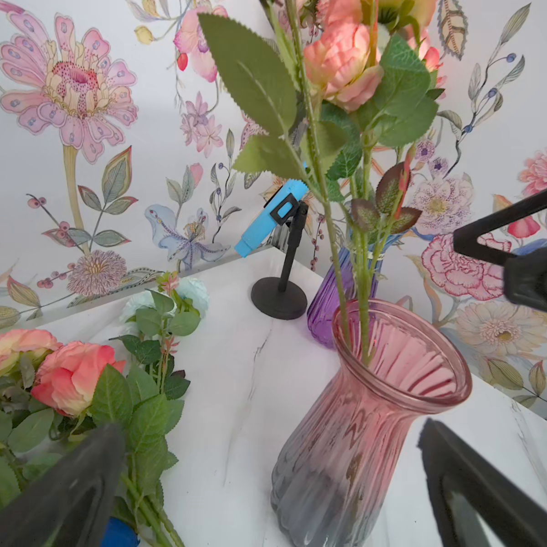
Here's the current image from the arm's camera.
Operator: Distance check: which is farther from the gripper's fingertips, the pink bloom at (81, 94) or the pink vase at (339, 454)?
[A] the pink vase [B] the pink bloom
Robot: B
Operator: Is the pink rose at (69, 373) on the right-hand or left-hand side of the pink vase in this picture?
[A] right [B] left
Robot: B
Operator: Up or down in the image: which way must the pink bloom move to reach the pink rose?
[A] down [B] up
Robot: A
